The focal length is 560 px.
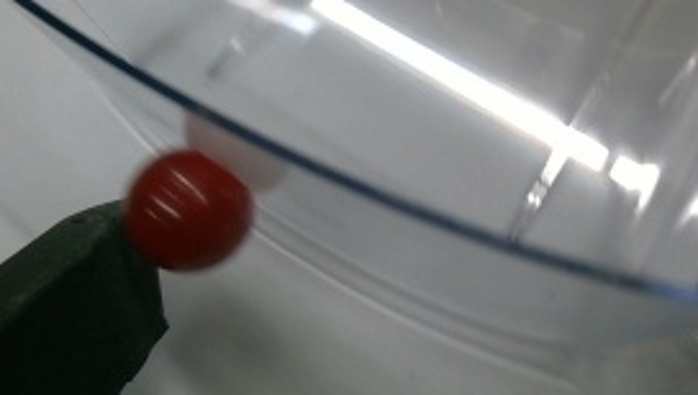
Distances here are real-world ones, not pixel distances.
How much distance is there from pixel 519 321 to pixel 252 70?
0.279 feet

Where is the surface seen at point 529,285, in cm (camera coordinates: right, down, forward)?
(3.6, 1.7, 10.8)

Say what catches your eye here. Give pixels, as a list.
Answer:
- small red ball knob [186, 209]

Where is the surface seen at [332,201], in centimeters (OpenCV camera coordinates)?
(-0.3, 0.1, 12.0)

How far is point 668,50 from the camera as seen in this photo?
0.428ft

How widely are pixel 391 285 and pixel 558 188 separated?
0.136 ft

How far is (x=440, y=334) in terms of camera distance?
10.5 cm

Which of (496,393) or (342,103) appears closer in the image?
(496,393)

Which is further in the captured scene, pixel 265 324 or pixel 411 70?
pixel 411 70

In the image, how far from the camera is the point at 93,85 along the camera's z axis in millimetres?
140

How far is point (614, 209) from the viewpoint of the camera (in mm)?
113

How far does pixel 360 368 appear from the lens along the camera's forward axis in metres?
0.10

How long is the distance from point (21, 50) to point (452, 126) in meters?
0.11

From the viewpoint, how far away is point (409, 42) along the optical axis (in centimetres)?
13.8

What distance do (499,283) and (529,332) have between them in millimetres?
11

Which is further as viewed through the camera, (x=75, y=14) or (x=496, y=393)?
(x=75, y=14)

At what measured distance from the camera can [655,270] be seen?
0.346 ft

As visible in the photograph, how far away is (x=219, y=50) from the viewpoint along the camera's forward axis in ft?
0.47
